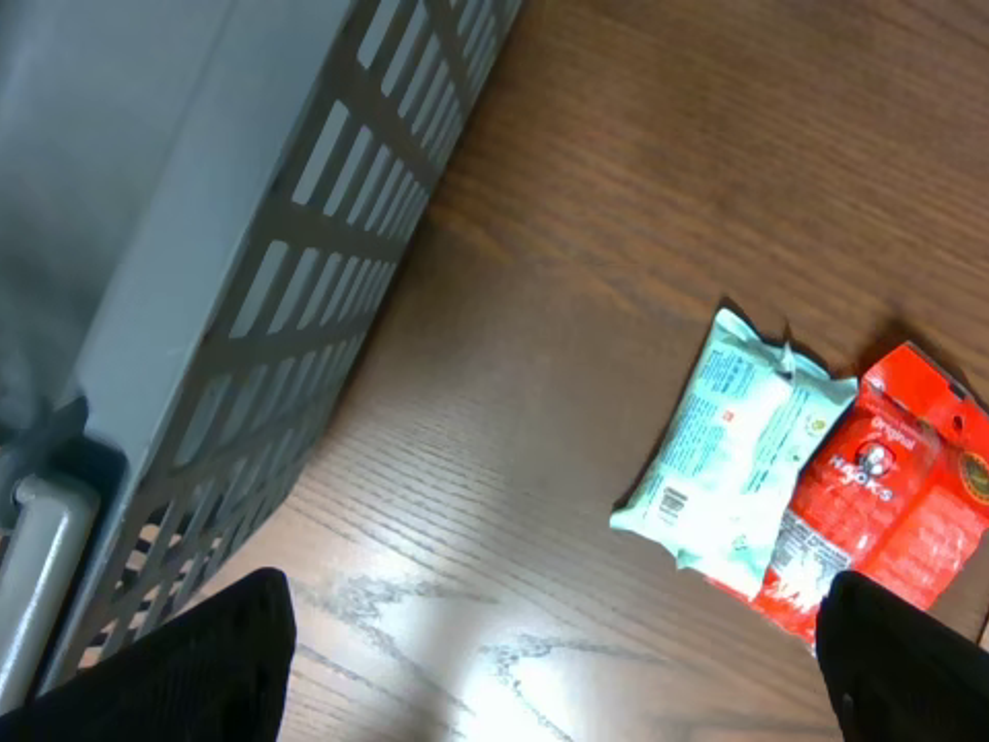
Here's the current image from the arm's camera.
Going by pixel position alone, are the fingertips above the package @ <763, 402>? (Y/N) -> N.
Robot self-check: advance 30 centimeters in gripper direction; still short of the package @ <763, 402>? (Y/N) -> N.
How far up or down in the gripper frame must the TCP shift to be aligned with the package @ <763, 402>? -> 9.4 centimeters down.
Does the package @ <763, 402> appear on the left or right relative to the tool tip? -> Right.
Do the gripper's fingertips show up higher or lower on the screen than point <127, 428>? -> Lower.
